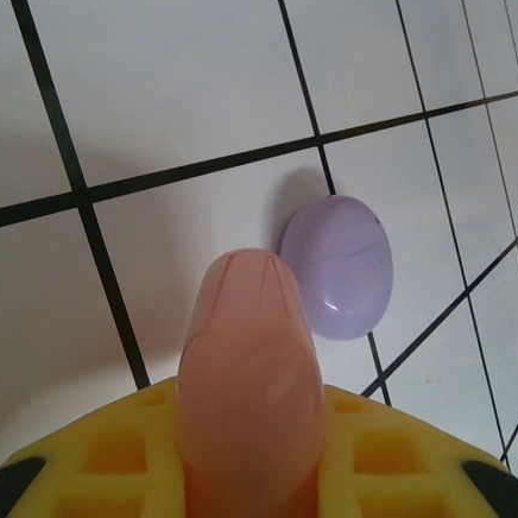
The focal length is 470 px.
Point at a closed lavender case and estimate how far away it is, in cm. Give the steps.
Pixel: (339, 266)
Edge pixels: (316, 202), (368, 332)
Size in the image = √((368 − 316)² + (332 − 202)²) = 140 px
Real size ≈ 4.7 cm
Distance = focal length × real size / size in the image = 470 × 4.7 / 140 = 15.8 cm
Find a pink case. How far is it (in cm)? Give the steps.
Pixel: (250, 364)
Edge pixels: (176, 383), (322, 383)
Size in the image = 322 − 176 = 146 px
Real size ≈ 2.1 cm
Distance = focal length × real size / size in the image = 470 × 2.1 / 146 = 6.8 cm
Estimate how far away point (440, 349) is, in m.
0.231
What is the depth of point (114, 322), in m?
0.115
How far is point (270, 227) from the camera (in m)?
0.157
